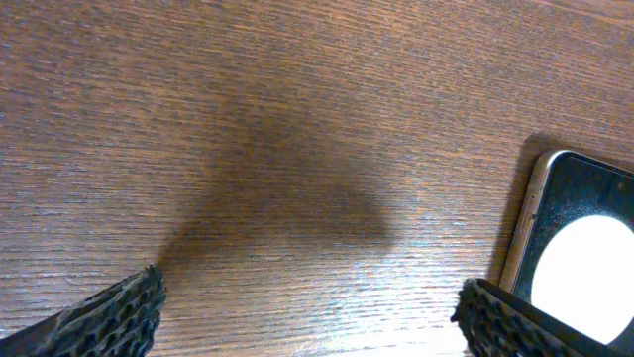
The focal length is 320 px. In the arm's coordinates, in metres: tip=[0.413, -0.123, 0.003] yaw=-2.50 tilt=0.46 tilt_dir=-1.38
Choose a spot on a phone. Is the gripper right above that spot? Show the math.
Phone: pixel (569, 267)
Going straight down, the gripper lands at: (305, 276)
Gap right in the picture ≈ 0.108 m
Gap up in the picture ≈ -0.003 m
Picture right, in the arm's axes = (cos(yaw), sin(yaw)) = (cos(-2.50), sin(-2.50)) = (-0.801, -0.598)
Picture up, in the arm's axes = (-sin(yaw), cos(yaw)) = (0.598, -0.801)
Move = gap right × picture right + gap up × picture up = 0.108 × (-0.801, -0.598) + (-0.003) × (0.598, -0.801) = (-0.088, -0.062) m
Goal = tip + move = (0.413, -0.123) + (-0.088, -0.062) = (0.325, -0.185) m
Distance to move = √((-0.088)² + (-0.062)²) = 0.108 m
Lined up (within 0.02 m)? 0.108 ≥ 0.02, so no
